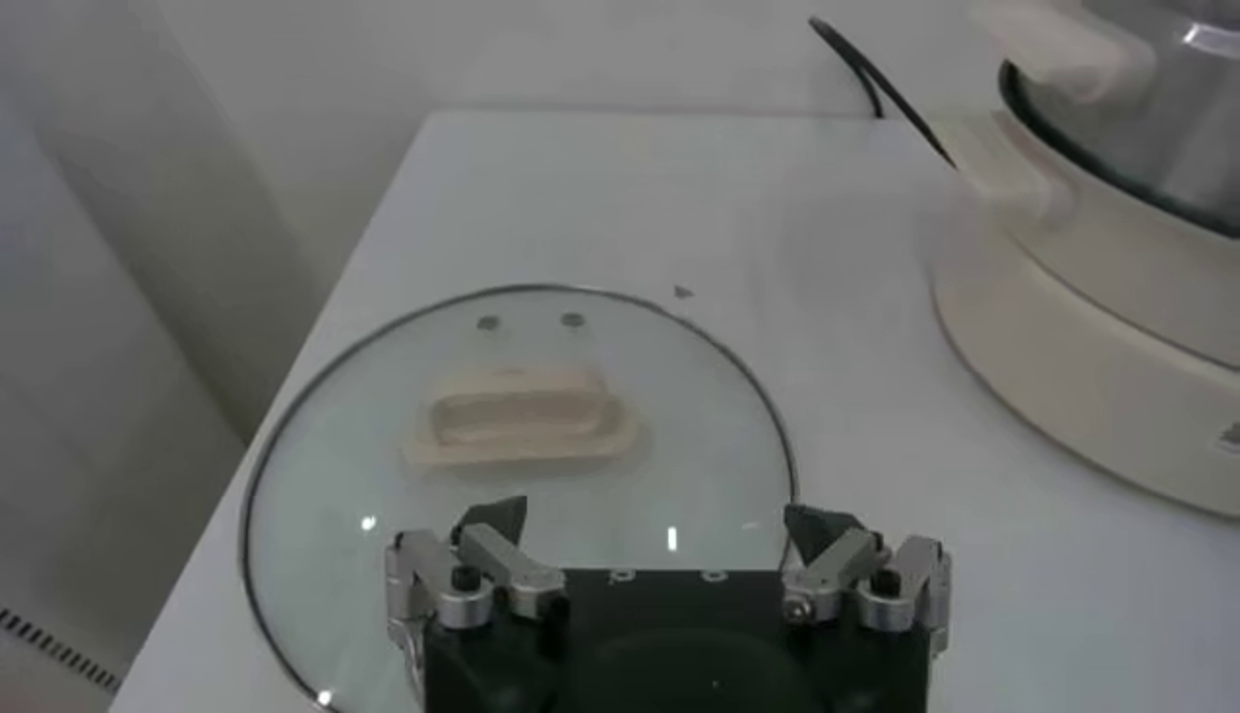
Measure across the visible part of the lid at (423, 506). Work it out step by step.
Actual size ≈ 28.6 cm
Edge pixels: (244, 578), (752, 377)
Size in pixels = √((752 - 244)² + (578 - 377)²) = 546 px
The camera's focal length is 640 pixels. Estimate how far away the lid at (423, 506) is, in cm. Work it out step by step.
Depth = focal length × actual size / size in pixels = 640 × 28.6 / 546 = 33.5 cm
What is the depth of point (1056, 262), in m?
0.318
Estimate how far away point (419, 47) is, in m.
0.587
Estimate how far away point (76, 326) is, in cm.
56.5
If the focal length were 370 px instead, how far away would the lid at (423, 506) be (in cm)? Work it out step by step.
Depth = focal length × actual size / size in pixels = 370 × 28.6 / 546 = 19.4 cm
